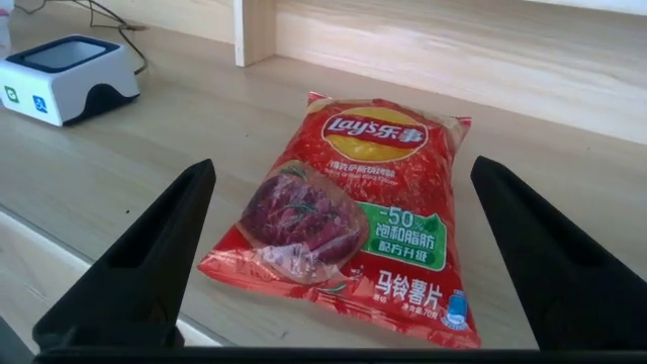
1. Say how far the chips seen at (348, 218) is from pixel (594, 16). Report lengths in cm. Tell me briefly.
Estimated: 42.1 cm.
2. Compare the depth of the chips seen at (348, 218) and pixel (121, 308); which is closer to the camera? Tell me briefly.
Pixel (121, 308) is nearer.
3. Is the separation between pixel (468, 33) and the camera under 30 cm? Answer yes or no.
No.
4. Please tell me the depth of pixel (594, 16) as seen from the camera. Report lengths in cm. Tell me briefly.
Looks like 38.6 cm.
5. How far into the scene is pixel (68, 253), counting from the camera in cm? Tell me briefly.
It's about 22.9 cm away.
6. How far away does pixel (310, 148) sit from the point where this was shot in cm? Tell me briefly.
24.5 cm or so.
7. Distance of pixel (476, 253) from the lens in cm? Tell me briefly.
About 25.5 cm from the camera.
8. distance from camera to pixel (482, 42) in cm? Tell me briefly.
45.4 cm or so.
